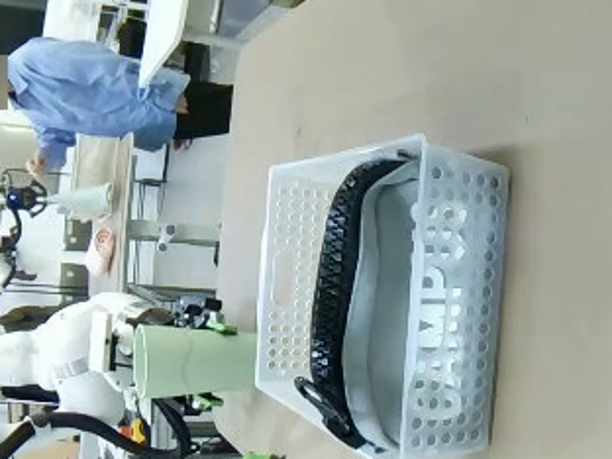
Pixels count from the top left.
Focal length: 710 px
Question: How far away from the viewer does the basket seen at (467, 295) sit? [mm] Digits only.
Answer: 446

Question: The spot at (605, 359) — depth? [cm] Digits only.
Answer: 36.0

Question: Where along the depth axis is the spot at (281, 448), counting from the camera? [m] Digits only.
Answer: 0.811

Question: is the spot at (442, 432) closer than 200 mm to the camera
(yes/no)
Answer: no

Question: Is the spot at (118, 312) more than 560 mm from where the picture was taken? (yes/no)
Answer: yes

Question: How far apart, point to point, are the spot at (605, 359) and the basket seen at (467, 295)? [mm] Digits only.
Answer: 109

